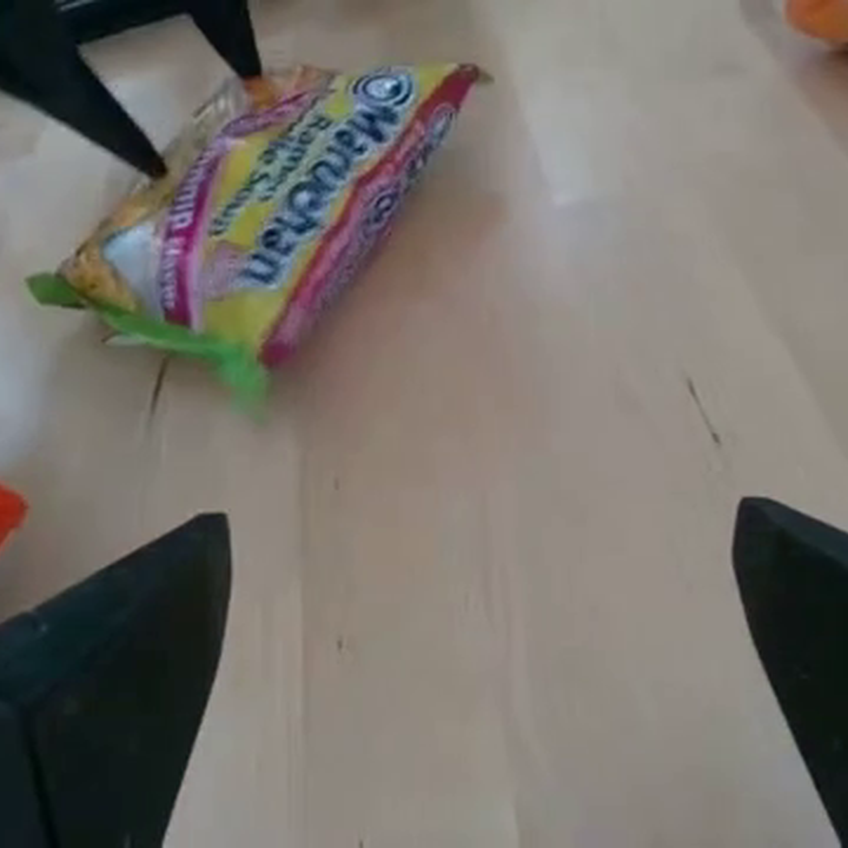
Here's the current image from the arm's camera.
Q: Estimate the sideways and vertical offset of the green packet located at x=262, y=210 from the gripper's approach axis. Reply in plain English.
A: Aligning the claw with the green packet located at x=262, y=210 in the gripper frame takes 53 mm to the left and 34 mm up.
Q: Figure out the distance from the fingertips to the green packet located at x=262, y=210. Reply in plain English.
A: About 162 mm from the green packet located at x=262, y=210.
